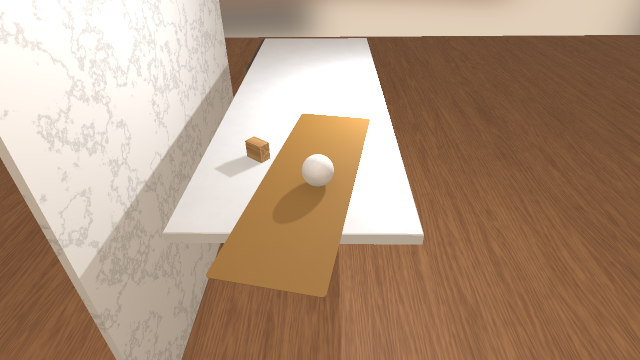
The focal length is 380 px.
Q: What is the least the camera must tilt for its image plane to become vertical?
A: 35°
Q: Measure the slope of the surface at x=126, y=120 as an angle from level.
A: 90°
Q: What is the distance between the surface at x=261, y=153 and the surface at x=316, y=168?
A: 7.3 inches
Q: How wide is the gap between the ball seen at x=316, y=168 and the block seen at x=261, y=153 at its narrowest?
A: 5.1 inches
